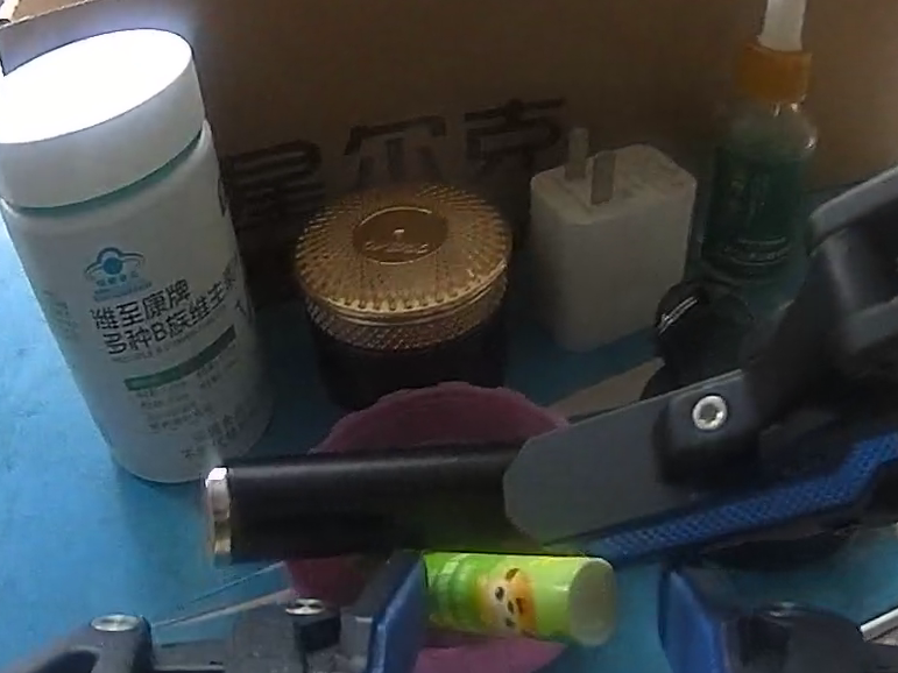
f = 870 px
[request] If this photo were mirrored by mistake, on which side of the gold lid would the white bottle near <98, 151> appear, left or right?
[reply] Right.
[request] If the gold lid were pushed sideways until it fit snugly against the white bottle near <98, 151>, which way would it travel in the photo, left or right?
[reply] Left.
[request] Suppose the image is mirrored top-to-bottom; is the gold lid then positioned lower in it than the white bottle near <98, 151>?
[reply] No.
